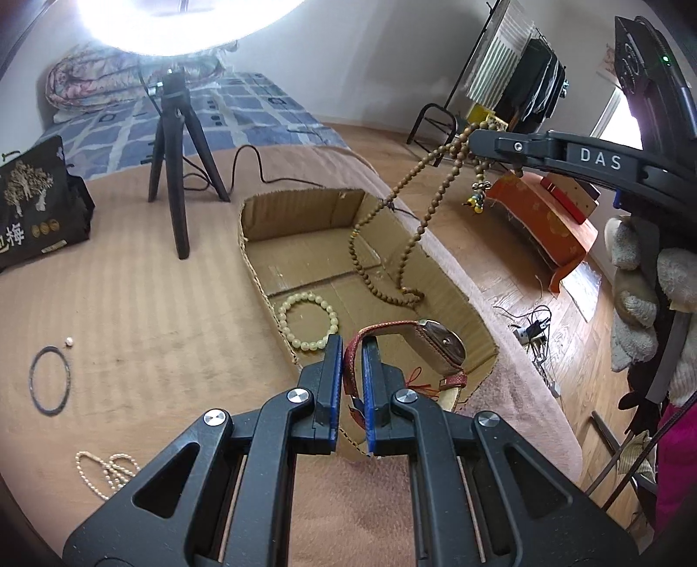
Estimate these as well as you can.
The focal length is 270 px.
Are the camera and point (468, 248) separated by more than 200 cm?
No
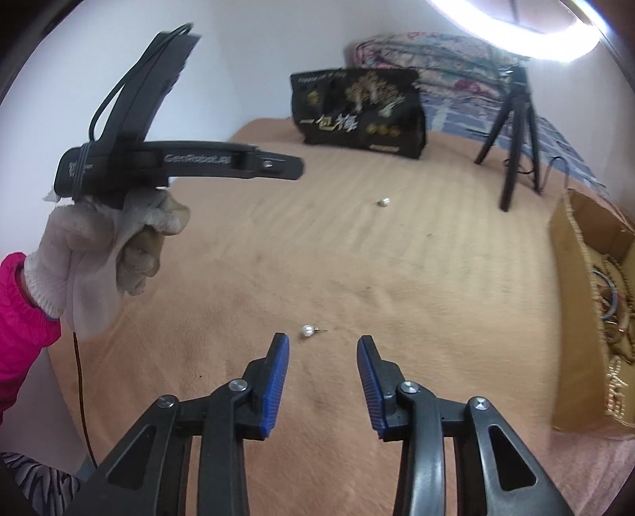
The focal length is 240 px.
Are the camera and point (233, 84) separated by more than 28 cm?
Yes
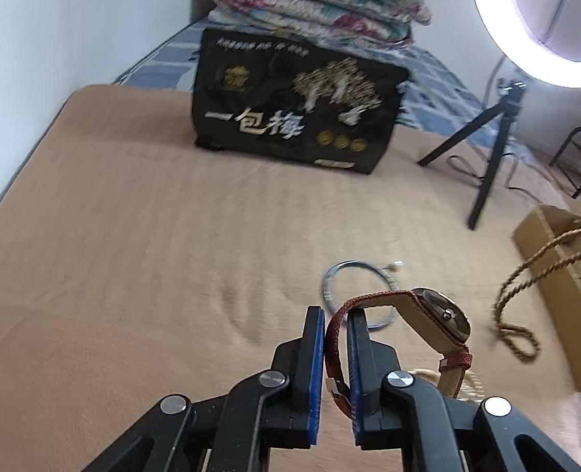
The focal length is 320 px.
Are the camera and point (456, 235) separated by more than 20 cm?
Yes
